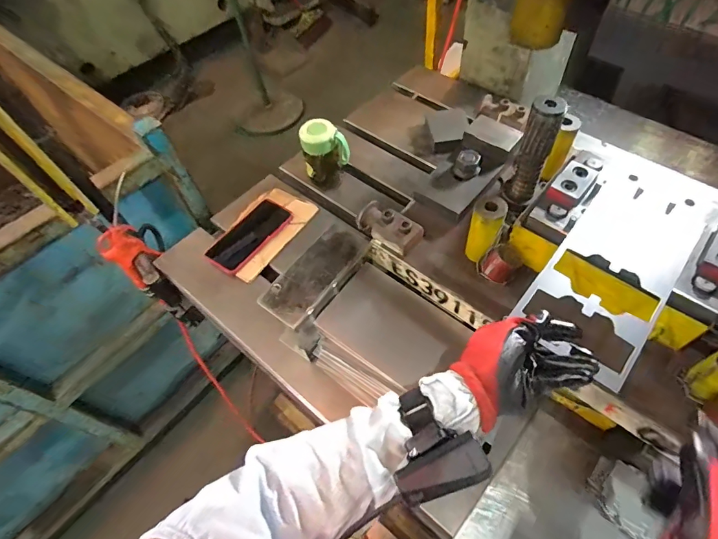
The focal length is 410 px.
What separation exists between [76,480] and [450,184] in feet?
5.100

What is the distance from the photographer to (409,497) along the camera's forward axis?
0.304m

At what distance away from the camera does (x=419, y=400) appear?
35.3 centimetres

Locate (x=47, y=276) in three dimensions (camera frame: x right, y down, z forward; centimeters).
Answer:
(-67.1, 1.6, 95.2)

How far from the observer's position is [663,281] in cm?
42.4

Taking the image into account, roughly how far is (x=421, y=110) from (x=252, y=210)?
0.453m

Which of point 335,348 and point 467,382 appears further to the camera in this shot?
point 335,348

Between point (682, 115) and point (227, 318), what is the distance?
6.448 ft

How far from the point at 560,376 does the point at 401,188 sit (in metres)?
0.558

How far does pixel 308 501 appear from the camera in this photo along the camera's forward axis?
318 millimetres

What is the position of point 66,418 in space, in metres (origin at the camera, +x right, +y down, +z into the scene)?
(-0.775, 0.398, 1.167)

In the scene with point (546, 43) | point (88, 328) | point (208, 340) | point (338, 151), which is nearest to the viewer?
point (546, 43)

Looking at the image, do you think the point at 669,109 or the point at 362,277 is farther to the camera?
the point at 669,109

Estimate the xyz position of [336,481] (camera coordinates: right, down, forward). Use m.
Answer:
(-0.016, 0.165, 0.325)

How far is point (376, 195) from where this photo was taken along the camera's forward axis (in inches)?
33.15

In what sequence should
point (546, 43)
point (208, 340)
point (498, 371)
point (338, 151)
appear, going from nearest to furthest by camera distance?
1. point (546, 43)
2. point (498, 371)
3. point (338, 151)
4. point (208, 340)

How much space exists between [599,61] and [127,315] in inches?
76.70

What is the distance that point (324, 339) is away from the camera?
23.84 inches

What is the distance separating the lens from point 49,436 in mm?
1177

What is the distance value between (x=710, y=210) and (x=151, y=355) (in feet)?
4.480

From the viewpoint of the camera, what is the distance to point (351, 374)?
59.0cm

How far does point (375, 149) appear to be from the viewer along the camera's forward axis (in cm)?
92.4

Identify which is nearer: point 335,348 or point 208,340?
point 335,348
